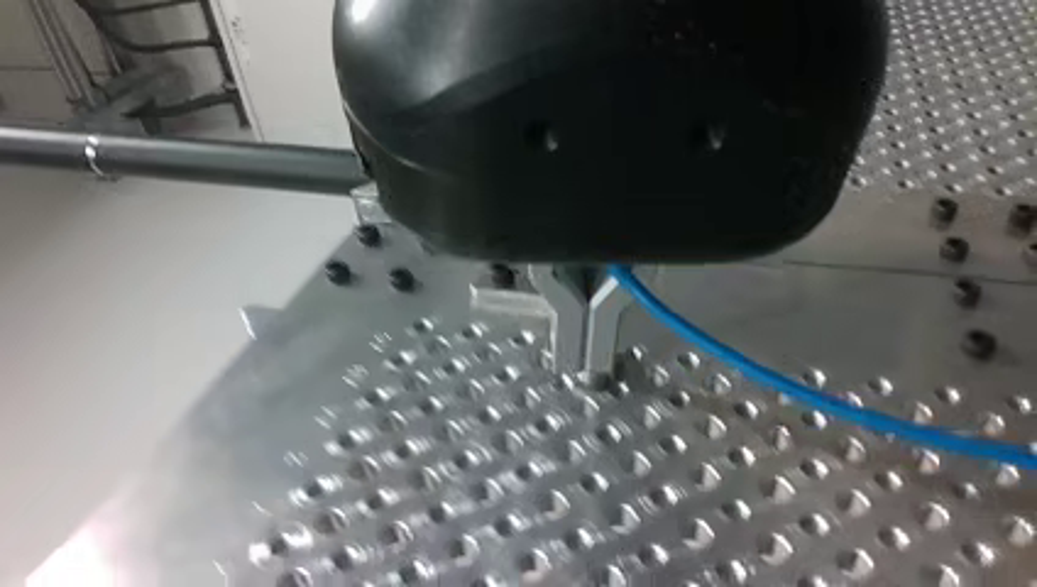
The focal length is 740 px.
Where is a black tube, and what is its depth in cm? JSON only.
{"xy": [211, 162], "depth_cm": 49.3}
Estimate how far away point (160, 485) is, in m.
0.232
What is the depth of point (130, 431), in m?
1.288
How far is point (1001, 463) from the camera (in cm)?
21.3
